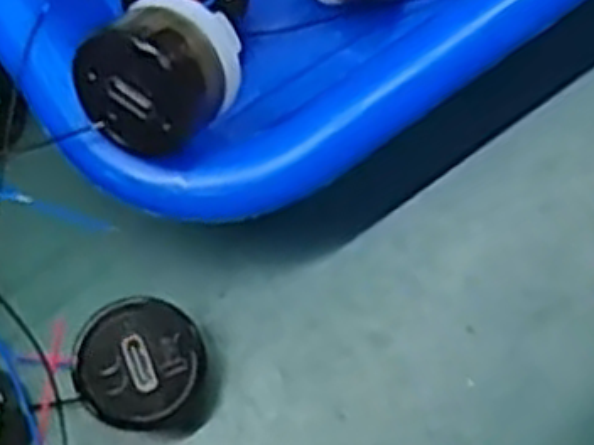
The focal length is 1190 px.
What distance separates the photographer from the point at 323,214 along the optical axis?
211 mm

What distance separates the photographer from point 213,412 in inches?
8.10

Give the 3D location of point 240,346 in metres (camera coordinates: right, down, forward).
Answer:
(-0.010, 0.021, 0.208)

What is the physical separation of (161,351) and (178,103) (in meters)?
0.043

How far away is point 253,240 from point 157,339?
0.028m

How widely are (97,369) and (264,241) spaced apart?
3.8cm

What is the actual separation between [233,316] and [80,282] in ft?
0.093

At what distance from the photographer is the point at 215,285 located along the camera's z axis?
21.1 cm

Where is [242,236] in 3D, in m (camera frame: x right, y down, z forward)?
(-0.010, 0.003, 0.213)

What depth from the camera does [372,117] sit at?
0.186 metres

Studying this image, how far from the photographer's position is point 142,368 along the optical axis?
19.4 cm

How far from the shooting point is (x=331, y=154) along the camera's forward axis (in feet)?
0.610

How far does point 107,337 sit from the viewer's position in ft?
0.635

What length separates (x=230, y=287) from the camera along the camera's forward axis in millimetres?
210

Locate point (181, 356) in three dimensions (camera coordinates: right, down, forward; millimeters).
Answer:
(-19, 22, 195)

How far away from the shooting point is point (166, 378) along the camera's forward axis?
194 millimetres

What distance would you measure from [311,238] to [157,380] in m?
0.038
